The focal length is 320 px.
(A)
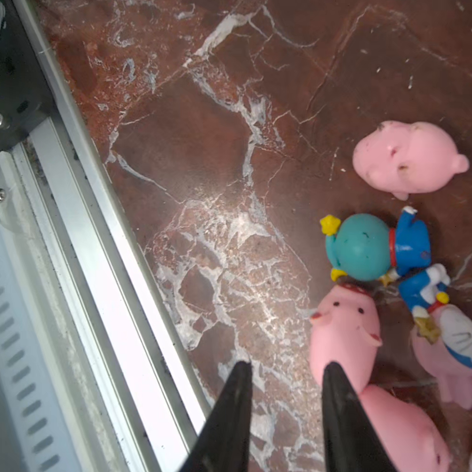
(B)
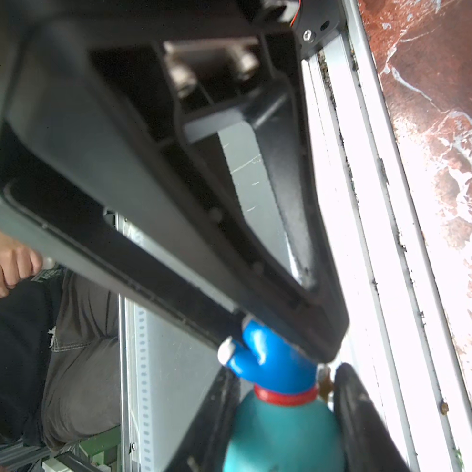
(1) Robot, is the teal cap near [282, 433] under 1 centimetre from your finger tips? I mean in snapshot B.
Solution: No
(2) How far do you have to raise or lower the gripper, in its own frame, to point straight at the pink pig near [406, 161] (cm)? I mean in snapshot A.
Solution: 3.7 up
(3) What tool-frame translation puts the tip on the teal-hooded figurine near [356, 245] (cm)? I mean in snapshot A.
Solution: 3.5 to the right, then 0.1 up, then 5.9 forward
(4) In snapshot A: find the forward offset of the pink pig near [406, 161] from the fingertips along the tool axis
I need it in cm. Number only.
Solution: 6.6
